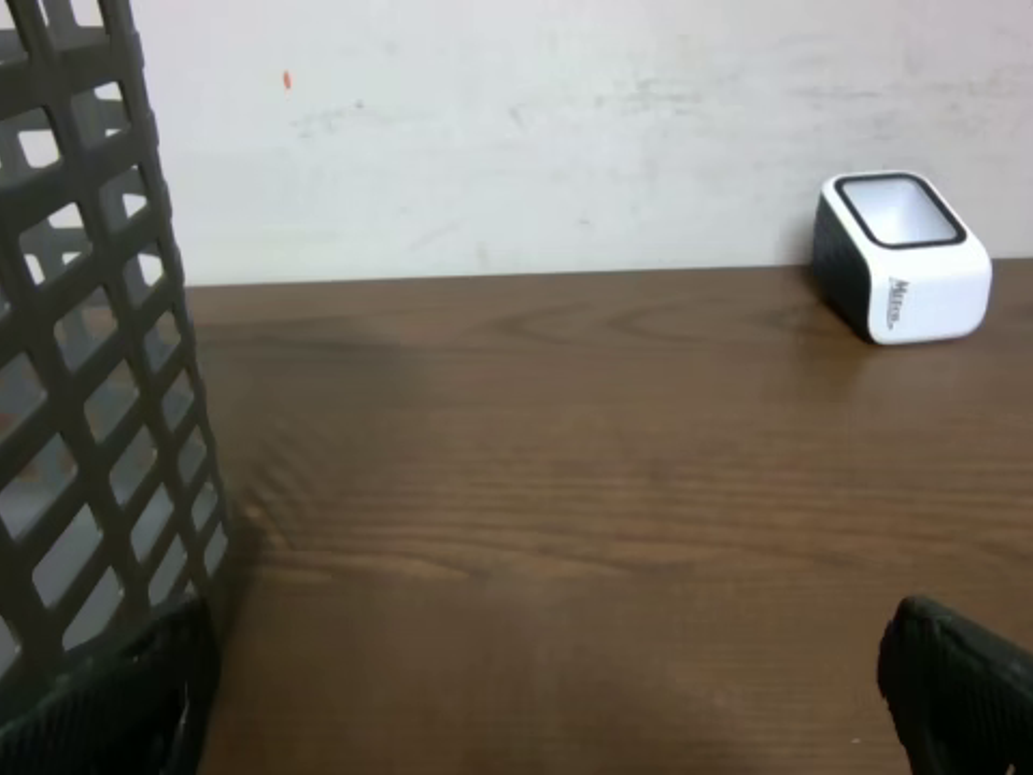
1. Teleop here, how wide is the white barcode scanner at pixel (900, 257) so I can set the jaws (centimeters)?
12.2cm.
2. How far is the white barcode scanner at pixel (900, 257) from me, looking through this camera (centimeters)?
45.3cm.
